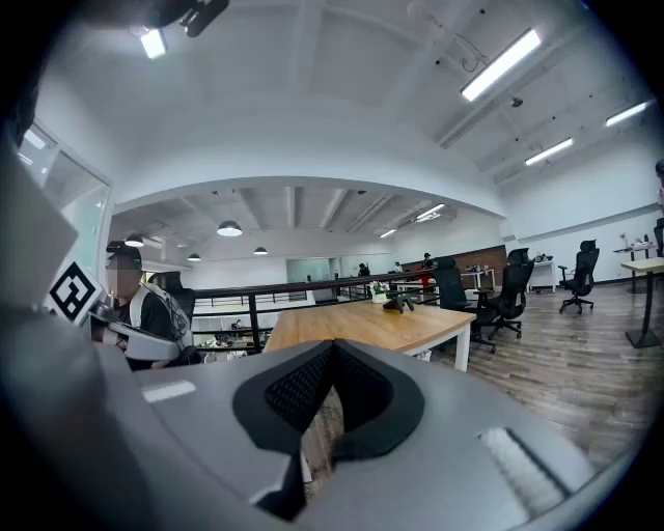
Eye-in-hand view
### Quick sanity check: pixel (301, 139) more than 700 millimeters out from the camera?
Yep.

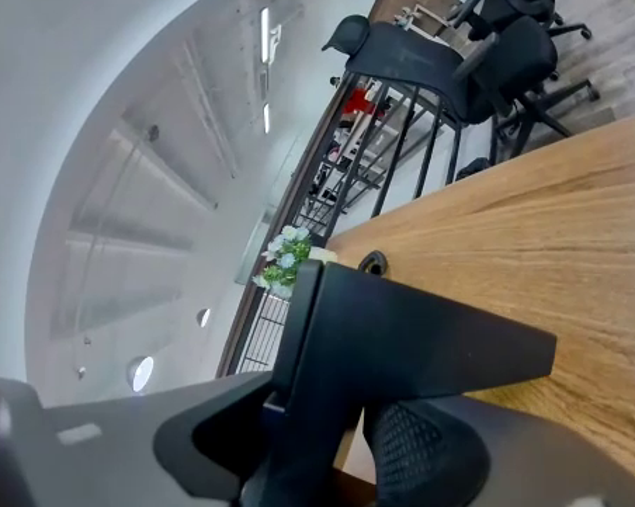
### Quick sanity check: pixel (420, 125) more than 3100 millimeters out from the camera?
Nope.

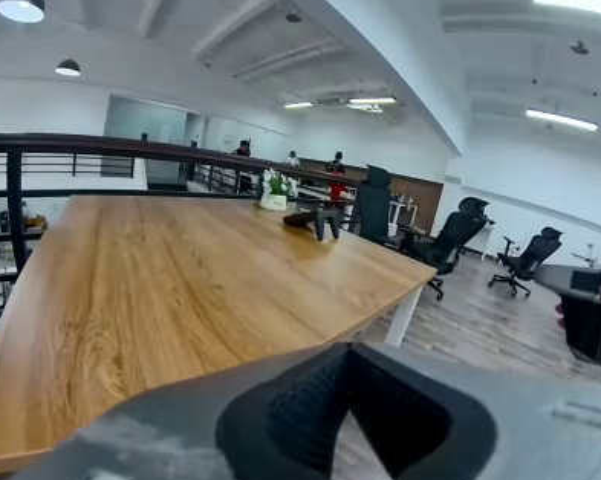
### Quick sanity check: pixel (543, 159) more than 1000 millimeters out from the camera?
Yep.

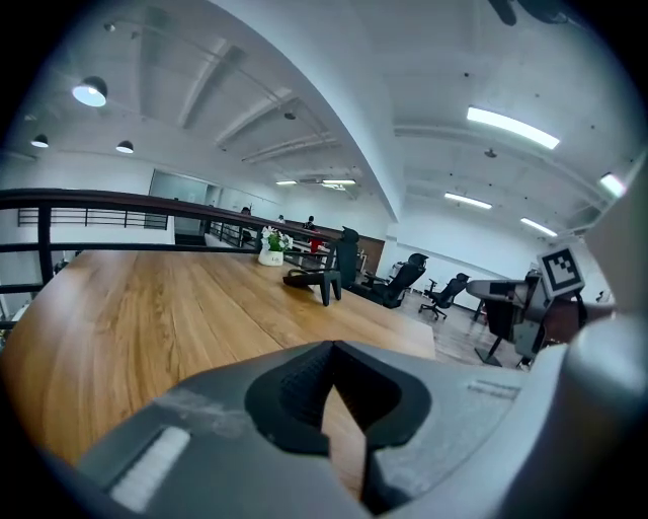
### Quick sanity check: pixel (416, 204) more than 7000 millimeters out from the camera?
Nope.

